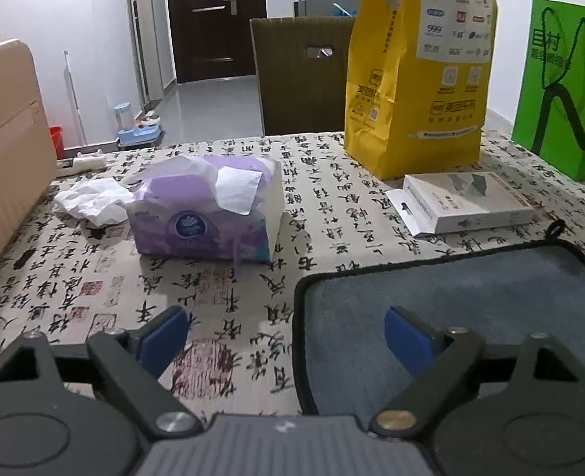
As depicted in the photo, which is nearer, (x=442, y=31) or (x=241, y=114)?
(x=442, y=31)

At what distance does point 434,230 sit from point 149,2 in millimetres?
4133

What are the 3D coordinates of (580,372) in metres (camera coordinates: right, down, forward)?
(0.069, 0.033, 0.067)

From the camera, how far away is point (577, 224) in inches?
14.63

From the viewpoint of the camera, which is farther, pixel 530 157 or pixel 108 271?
pixel 530 157

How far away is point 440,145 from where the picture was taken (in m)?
0.443

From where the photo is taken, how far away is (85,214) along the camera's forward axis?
37.9cm

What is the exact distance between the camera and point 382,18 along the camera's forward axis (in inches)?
15.33

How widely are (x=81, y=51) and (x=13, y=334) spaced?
2591 millimetres

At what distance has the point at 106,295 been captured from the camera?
309 millimetres

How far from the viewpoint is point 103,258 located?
353mm

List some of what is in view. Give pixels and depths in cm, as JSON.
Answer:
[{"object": "yellow paper bag", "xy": [421, 69], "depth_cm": 37.5}, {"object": "white flat box", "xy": [467, 203], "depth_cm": 37.2}, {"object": "green bag", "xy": [568, 84], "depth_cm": 43.4}, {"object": "purple tissue pack", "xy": [208, 211], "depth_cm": 31.3}, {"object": "grey towel", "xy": [491, 301], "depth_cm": 27.1}]

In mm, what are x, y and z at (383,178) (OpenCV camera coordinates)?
(116, -74, 468)

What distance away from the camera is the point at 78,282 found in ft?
1.067

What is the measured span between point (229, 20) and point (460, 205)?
14.487ft

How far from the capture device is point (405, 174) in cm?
46.6

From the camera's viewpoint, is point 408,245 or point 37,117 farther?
point 37,117

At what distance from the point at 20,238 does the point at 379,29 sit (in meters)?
0.515
